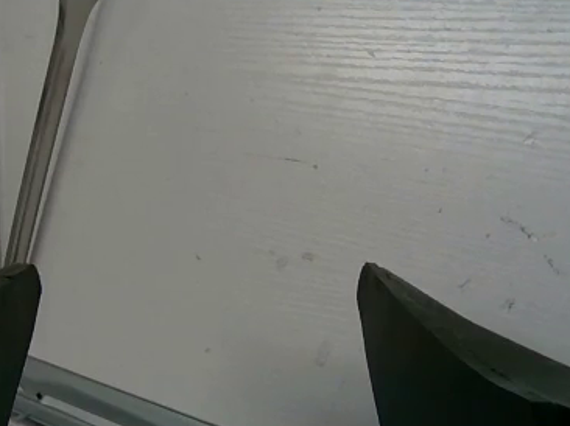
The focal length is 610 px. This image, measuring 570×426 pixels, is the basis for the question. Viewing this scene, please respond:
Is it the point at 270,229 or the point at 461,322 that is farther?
the point at 270,229

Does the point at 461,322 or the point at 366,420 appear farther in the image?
the point at 366,420

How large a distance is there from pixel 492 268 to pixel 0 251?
310 millimetres

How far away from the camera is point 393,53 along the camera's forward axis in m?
0.313

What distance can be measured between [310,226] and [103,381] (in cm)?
16.8

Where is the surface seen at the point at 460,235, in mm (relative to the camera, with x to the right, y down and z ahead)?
(84, 11, 305)

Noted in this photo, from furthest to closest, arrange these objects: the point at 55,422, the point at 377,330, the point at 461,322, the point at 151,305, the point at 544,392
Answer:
the point at 55,422
the point at 151,305
the point at 377,330
the point at 461,322
the point at 544,392

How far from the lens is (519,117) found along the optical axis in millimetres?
295

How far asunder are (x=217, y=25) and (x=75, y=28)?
0.323ft

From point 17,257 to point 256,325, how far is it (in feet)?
0.576

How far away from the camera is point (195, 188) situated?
35.1cm

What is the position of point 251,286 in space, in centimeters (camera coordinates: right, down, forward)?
(-1.9, 4.1, 34.0)

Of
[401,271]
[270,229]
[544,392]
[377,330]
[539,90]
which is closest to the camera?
[544,392]

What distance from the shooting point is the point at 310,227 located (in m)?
0.329

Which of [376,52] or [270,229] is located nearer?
[376,52]

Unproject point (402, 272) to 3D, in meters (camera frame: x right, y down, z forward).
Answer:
(0.058, 0.030, 0.314)

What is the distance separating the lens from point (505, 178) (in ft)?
0.976

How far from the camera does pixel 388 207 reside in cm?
31.5

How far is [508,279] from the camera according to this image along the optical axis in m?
0.298

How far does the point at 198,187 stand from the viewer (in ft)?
1.148

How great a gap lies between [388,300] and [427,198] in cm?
19.0

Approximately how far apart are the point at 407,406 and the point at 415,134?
0.214 meters

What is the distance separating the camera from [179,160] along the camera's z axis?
354mm
